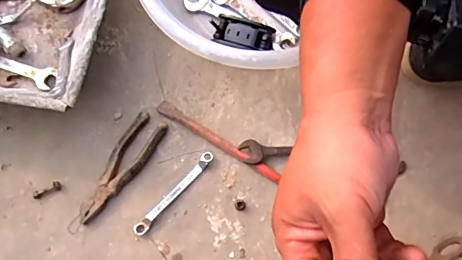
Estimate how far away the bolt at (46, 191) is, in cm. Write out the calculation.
Edge pixels: (32, 195), (61, 184)
True size across the view: about 4.1 cm
Size in pixels = sqrt((61 - 32)^2 + (195 - 184)^2) = 31 px
Focal length: about 430 px
Distance from the camera = focal length * true size / size in pixels = 430 * 4.1 / 31 = 56.9 cm
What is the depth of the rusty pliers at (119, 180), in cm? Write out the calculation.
Edge pixels: (149, 117), (80, 222)
True size across the view: about 16.9 cm
Size in pixels = sqrt((149 - 80)^2 + (222 - 117)^2) = 126 px
Distance from the camera = focal length * true size / size in pixels = 430 * 16.9 / 126 = 57.7 cm
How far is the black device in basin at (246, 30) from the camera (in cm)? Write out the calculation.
Edge pixels: (210, 22), (273, 38)
True size across the view: about 9.5 cm
Size in pixels = sqrt((273 - 210)^2 + (38 - 22)^2) = 65 px
Distance from the camera = focal length * true size / size in pixels = 430 * 9.5 / 65 = 62.8 cm
